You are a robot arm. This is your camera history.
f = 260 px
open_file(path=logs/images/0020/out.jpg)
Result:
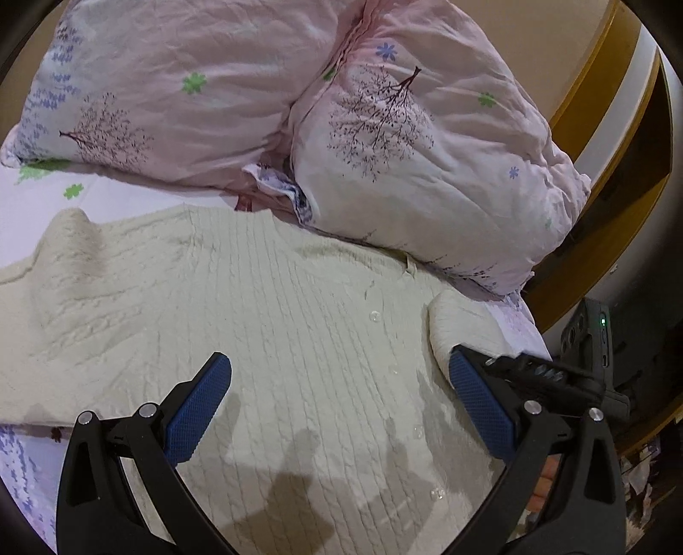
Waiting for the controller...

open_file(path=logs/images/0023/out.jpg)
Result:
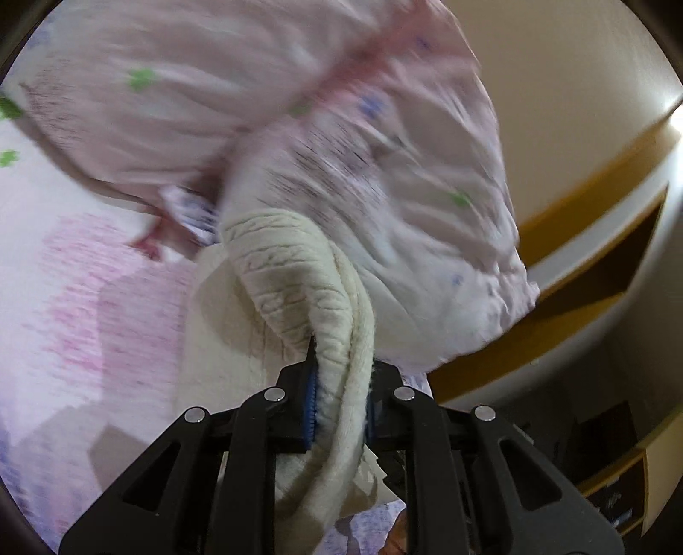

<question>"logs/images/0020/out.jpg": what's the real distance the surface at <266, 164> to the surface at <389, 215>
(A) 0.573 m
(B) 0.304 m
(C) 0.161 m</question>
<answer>(C) 0.161 m</answer>
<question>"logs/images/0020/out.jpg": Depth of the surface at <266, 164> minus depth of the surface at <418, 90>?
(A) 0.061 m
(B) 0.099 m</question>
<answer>(A) 0.061 m</answer>
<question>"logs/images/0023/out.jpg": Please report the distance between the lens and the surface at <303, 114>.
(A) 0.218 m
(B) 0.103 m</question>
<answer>(A) 0.218 m</answer>
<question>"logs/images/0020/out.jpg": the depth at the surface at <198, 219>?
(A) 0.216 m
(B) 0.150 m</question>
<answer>(A) 0.216 m</answer>
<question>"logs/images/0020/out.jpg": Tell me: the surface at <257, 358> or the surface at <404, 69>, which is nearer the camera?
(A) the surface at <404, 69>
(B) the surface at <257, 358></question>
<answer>(B) the surface at <257, 358></answer>
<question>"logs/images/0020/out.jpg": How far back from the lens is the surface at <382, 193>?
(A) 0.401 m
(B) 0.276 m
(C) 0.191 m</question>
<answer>(B) 0.276 m</answer>
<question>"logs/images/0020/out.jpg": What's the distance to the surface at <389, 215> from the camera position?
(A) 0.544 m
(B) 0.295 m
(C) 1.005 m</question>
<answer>(B) 0.295 m</answer>
